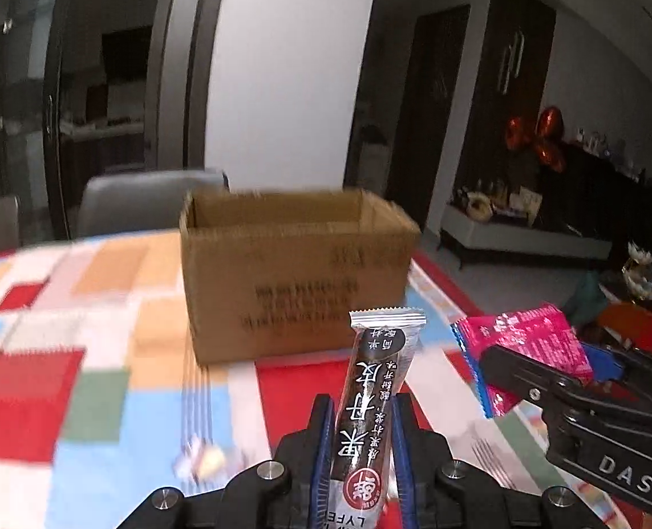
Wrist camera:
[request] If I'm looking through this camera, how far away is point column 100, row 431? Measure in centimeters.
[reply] 25.5 centimeters
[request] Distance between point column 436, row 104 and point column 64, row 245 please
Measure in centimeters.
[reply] 290.2 centimeters
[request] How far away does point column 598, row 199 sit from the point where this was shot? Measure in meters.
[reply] 2.625 meters
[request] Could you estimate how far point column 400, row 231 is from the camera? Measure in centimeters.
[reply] 34.0 centimeters
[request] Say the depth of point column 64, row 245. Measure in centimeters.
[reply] 59.6 centimeters
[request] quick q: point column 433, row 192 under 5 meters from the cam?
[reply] Yes
